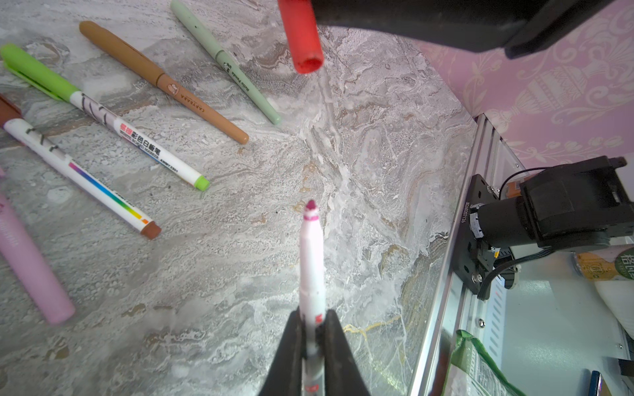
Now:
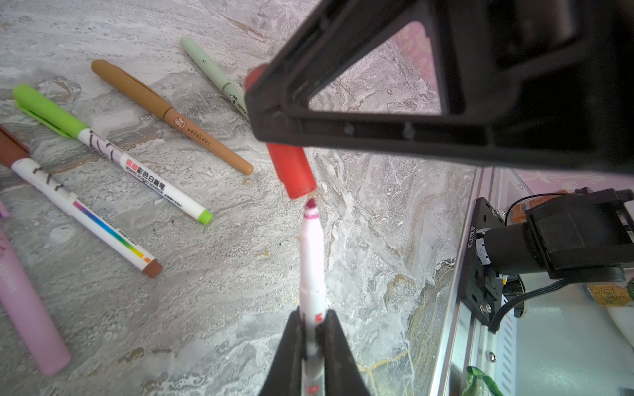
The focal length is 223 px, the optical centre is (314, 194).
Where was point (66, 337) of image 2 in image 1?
[69, 291]
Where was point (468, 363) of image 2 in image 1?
[458, 328]
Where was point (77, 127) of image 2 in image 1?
[69, 89]
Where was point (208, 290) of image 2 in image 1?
[207, 253]
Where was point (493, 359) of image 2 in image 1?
[482, 325]
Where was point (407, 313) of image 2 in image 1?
[401, 281]
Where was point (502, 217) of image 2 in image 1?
[497, 193]
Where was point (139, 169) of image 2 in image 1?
[133, 134]
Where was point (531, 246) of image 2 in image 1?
[523, 218]
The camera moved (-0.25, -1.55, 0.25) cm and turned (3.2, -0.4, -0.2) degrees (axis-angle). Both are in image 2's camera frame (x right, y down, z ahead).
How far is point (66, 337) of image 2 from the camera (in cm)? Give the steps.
Same point in image 1: (69, 291)
Lens distortion: small, but non-square pixels can throw off triangulation
Depth ≈ 12.4 cm
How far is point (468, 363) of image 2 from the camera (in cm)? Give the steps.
Same point in image 1: (458, 328)
Lens distortion: small, but non-square pixels can throw off triangulation
Depth ≈ 25.8 cm
